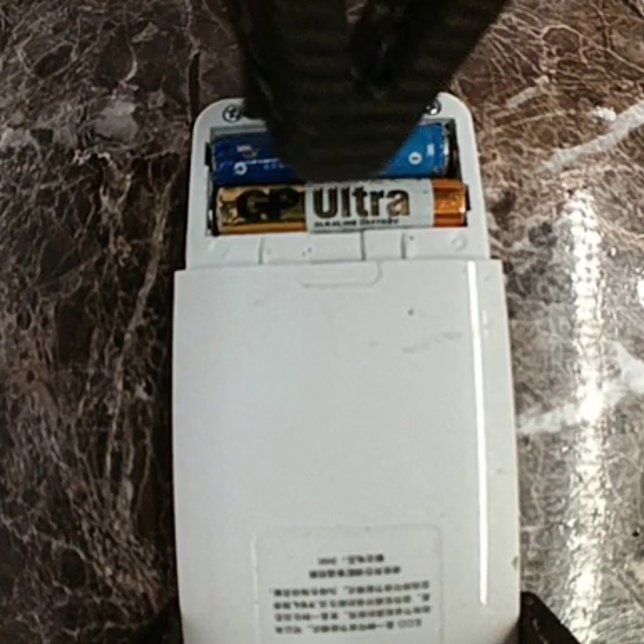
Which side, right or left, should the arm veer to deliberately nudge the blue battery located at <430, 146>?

right

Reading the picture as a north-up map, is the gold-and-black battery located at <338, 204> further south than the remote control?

no

